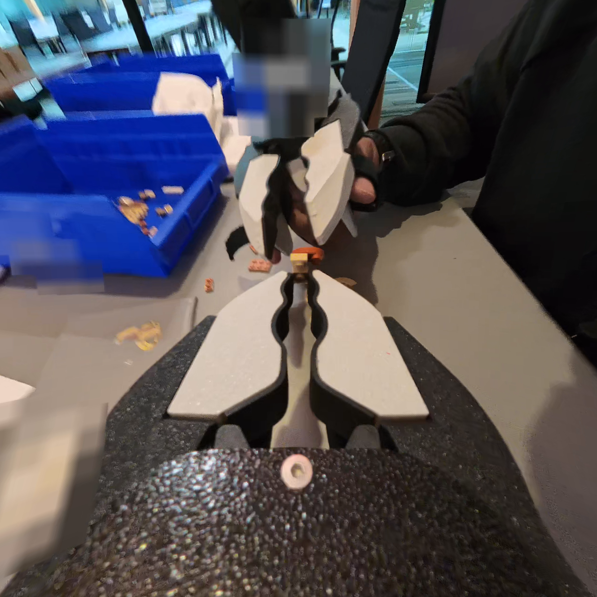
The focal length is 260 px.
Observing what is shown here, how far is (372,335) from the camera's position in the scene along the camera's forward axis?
0.282 ft

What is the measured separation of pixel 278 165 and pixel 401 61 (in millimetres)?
4556

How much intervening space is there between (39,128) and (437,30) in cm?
87.9

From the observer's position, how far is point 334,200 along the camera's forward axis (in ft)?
0.447

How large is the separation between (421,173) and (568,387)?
0.245 m

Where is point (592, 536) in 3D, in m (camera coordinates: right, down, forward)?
(0.157, 0.126, 0.137)

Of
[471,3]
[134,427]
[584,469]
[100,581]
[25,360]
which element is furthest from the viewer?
[471,3]

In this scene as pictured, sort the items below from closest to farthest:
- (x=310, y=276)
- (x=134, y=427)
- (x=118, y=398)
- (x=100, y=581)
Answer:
1. (x=100, y=581)
2. (x=134, y=427)
3. (x=310, y=276)
4. (x=118, y=398)

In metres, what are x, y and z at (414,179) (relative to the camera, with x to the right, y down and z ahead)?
(0.137, -0.140, 0.301)

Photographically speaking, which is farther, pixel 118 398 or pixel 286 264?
pixel 286 264

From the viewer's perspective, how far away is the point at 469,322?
0.738 ft

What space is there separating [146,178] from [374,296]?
0.394 meters

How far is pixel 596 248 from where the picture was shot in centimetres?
17.9

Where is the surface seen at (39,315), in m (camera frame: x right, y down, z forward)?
(-0.270, 0.017, 0.274)

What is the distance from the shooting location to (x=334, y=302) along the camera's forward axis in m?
0.102

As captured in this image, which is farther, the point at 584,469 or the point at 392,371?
the point at 584,469

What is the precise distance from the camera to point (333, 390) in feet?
0.224

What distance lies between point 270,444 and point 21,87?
2.690 metres

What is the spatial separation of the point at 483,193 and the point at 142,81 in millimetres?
579

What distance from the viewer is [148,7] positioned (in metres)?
4.161

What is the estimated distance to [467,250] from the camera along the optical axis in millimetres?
280

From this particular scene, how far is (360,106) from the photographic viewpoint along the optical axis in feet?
2.657

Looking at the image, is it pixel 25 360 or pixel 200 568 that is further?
pixel 25 360
